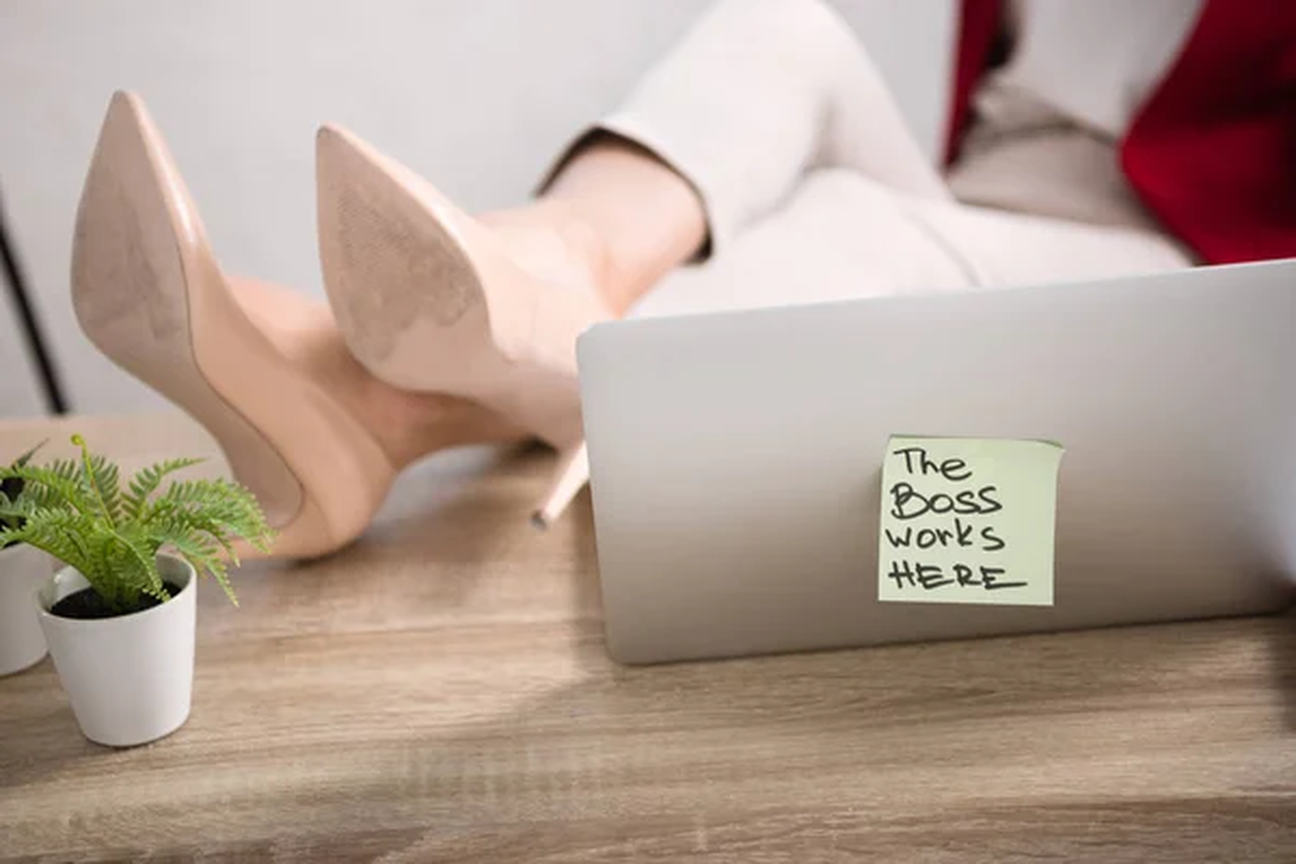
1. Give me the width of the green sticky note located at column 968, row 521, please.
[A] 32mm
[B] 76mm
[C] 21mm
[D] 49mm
B
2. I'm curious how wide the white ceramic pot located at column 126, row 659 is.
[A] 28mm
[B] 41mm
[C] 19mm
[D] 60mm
D
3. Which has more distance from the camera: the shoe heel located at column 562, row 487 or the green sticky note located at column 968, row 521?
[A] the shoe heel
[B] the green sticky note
A
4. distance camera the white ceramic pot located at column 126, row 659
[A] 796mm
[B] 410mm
A
